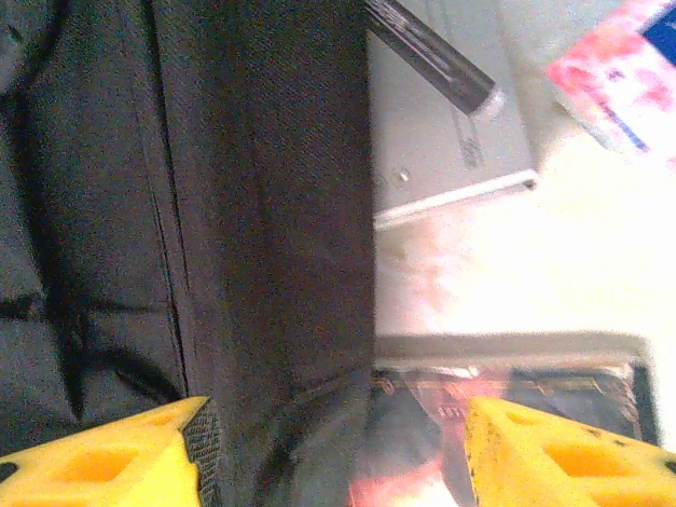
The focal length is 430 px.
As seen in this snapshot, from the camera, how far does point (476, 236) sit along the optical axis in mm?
192

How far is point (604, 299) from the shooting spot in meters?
0.169

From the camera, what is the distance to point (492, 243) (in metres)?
0.189

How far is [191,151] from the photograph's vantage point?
123mm

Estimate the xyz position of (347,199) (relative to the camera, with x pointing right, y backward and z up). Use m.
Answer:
(0.003, -0.151, 0.019)

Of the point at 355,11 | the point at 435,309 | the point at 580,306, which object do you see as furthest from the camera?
the point at 435,309

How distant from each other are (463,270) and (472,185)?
0.054 meters

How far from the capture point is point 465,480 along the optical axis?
0.651 feet

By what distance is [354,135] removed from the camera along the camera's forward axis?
15.0 centimetres

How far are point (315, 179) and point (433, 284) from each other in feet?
0.295

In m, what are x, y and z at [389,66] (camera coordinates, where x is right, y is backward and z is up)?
(0.020, -0.165, 0.073)

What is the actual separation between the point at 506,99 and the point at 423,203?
4.6 centimetres

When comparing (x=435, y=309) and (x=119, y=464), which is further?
(x=435, y=309)

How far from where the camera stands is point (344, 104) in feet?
0.483

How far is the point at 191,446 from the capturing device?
0.080 metres

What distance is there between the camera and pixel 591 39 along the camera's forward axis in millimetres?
140

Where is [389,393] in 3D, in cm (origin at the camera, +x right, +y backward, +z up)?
(2.6, -21.2, -7.0)

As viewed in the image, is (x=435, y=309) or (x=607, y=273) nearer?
(x=607, y=273)

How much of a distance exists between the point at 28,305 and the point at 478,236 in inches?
7.39

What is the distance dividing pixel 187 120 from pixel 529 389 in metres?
0.168

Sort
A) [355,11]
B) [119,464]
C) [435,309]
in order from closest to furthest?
[119,464], [355,11], [435,309]

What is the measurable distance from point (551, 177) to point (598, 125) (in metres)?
0.036

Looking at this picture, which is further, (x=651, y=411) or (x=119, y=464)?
(x=651, y=411)
